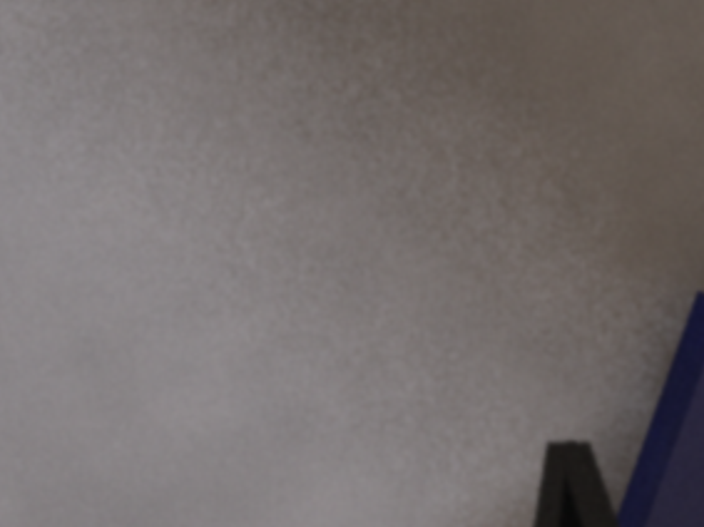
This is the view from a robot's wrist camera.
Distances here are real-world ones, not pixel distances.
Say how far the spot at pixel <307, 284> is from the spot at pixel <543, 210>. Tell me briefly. Approximately 1.6 inches.
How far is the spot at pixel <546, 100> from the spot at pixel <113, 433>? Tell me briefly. approx 3.6 inches
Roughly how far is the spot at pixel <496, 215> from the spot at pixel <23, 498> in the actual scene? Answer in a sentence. The distance is about 3.7 inches.
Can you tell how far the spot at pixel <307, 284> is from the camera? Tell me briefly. Roughly 6.9 inches.
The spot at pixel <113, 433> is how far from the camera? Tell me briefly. Approximately 7.3 inches.
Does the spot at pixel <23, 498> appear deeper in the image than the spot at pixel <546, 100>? Yep.
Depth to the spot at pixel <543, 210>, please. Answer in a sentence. It's 6.7 inches away.
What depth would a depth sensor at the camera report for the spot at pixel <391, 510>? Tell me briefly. 7.4 inches from the camera.
